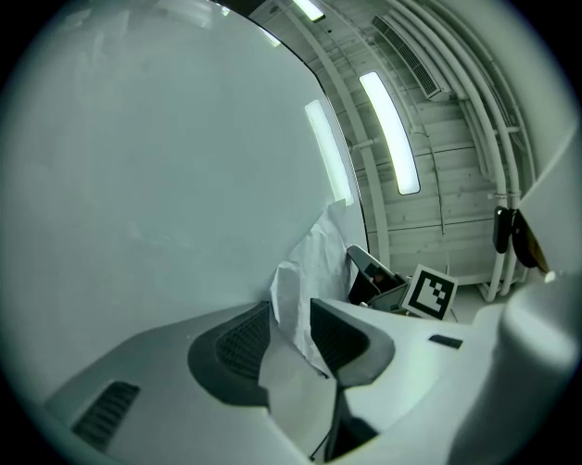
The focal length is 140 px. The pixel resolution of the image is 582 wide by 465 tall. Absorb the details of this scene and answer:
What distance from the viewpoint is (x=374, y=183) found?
4.591ft

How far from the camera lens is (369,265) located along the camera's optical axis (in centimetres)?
22.4

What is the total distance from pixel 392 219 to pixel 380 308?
5.204 ft

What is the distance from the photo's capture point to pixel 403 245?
4.412 feet

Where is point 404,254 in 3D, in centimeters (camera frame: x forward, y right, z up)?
(135.2, 131.1, -25.5)

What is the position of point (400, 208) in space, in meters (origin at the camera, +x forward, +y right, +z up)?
(1.283, 1.193, 0.255)

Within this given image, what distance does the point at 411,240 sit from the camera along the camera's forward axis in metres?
1.281

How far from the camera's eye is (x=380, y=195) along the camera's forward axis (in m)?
1.393

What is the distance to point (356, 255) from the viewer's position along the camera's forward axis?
0.798 ft

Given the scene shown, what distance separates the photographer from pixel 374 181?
4.560 feet

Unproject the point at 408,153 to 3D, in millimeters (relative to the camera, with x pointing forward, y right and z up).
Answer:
(972, 1094, 737)

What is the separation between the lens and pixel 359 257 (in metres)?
0.239

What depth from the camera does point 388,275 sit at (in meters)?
0.199
